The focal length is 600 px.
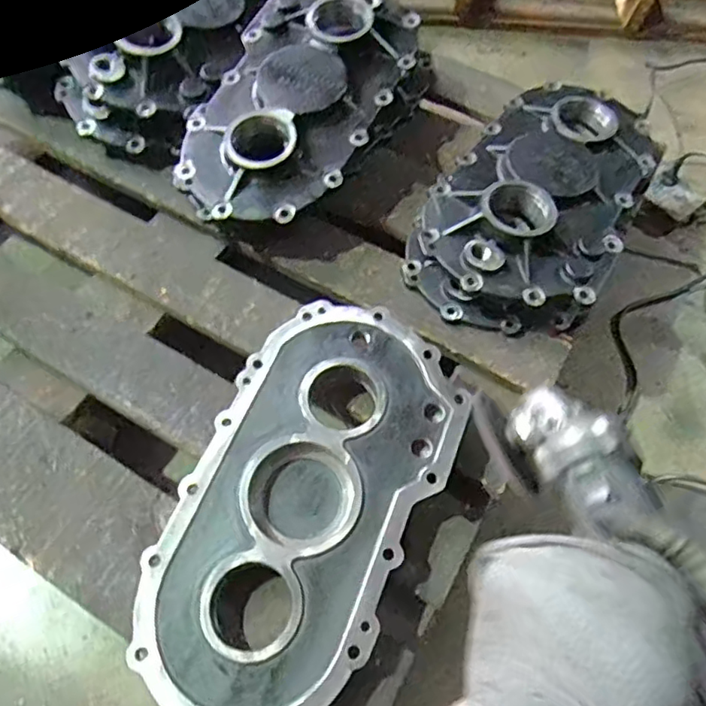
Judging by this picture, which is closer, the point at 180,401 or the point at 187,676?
the point at 187,676

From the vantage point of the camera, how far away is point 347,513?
569 millimetres

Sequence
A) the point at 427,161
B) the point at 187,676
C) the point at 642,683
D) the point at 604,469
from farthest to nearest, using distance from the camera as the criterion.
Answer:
the point at 427,161 > the point at 187,676 > the point at 604,469 > the point at 642,683

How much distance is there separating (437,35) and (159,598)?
1095 mm

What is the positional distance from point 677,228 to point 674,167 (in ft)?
0.321

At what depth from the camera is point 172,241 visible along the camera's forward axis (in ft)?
2.502

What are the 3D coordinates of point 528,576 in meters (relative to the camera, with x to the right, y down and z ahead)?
(0.076, 0.096, 0.259)

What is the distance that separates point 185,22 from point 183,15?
2.4 centimetres

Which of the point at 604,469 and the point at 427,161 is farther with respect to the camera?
the point at 427,161

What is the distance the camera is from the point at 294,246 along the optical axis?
29.19 inches

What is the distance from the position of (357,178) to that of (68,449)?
47.6 cm

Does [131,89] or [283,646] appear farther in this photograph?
[131,89]

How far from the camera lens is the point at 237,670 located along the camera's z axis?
504 mm

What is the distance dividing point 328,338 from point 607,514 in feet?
1.097

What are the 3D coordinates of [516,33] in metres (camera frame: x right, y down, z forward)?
(0.336, -0.655, 1.208)

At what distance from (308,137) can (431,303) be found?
25.3 centimetres

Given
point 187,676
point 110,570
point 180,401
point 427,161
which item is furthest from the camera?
point 427,161

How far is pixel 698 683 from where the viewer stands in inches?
13.70

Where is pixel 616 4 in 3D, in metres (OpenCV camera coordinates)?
(0.525, -0.694, 1.174)

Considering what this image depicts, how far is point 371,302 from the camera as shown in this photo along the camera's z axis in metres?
0.720

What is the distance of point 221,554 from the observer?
549 mm

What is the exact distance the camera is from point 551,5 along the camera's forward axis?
121.4 cm

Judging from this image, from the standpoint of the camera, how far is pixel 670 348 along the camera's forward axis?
33.86 inches
